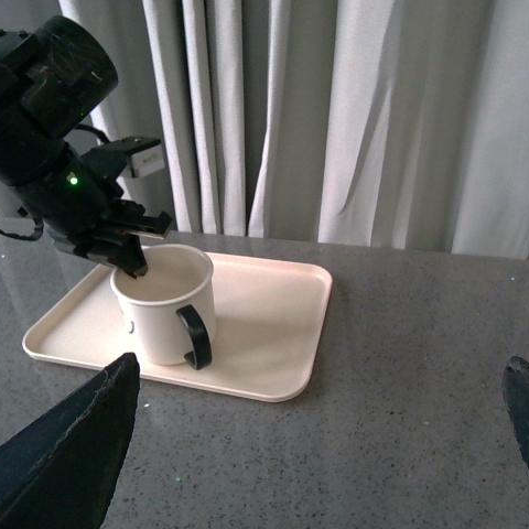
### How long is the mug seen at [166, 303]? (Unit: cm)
11.7

